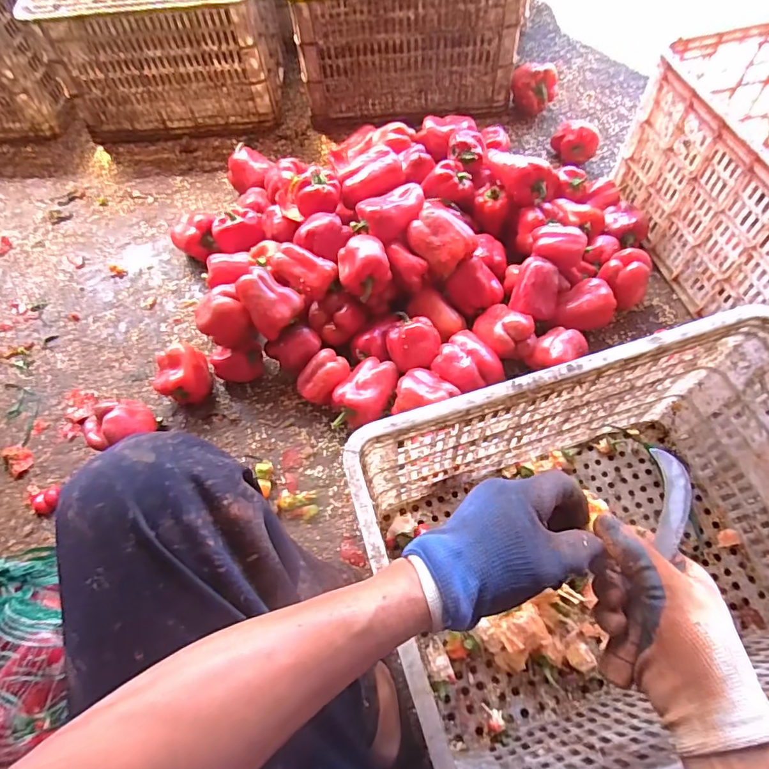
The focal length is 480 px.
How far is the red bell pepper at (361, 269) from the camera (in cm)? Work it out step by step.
Edges: (364, 234), (364, 303)
Physical size ≈ 11.4 cm
Apparent size = 303 - 234 = 69 px
Distance from the camera = focal length · physical size / apparent size = 480 · 11.4 / 69 = 79.3 cm
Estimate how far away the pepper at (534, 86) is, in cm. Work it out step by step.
Edges: (533, 62), (533, 117)
Physical size ≈ 13.1 cm
Apparent size = 117 - 62 = 55 px
Distance from the camera = focal length · physical size / apparent size = 480 · 13.1 / 55 = 114.3 cm
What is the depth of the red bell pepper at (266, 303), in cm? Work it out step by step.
Edges: (245, 274), (290, 325)
Physical size ≈ 11.1 cm
Apparent size = √((290 - 245)² + (325 - 274)²) = 68 px
Distance from the camera = focal length · physical size / apparent size = 480 · 11.1 / 68 = 78.4 cm
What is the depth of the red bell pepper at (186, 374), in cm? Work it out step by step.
Edges: (183, 344), (183, 405)
Physical size ≈ 10.7 cm
Apparent size = 405 - 344 = 61 px
Distance from the camera = focal length · physical size / apparent size = 480 · 10.7 / 61 = 84.2 cm
